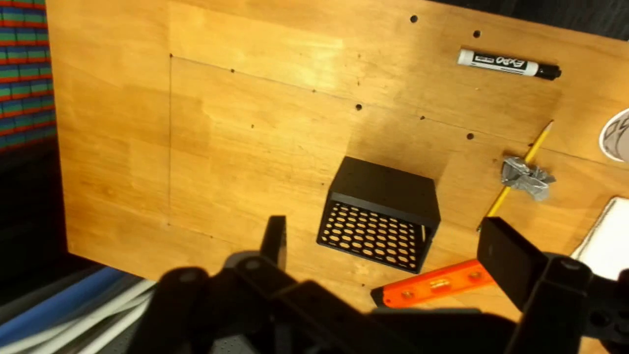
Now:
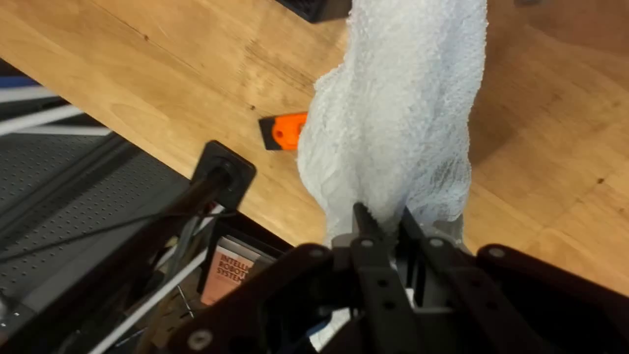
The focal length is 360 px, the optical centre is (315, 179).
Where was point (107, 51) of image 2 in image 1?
hidden
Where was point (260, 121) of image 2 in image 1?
[371, 292]
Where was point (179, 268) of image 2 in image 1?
out of view
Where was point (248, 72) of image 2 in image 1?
[355, 264]
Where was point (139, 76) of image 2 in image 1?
hidden
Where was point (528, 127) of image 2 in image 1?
hidden
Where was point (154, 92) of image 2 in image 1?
hidden
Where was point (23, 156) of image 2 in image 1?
hidden
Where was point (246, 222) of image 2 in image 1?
hidden
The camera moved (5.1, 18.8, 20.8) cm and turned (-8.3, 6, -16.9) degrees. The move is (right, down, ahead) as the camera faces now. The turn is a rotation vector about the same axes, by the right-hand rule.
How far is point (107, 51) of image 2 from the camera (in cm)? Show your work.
In image 1: hidden, so can't triangulate
Depth by eye ≈ 46.3 cm
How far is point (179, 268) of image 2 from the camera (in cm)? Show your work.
In image 1: out of view, so can't triangulate
Depth by eye ≈ 166.1 cm
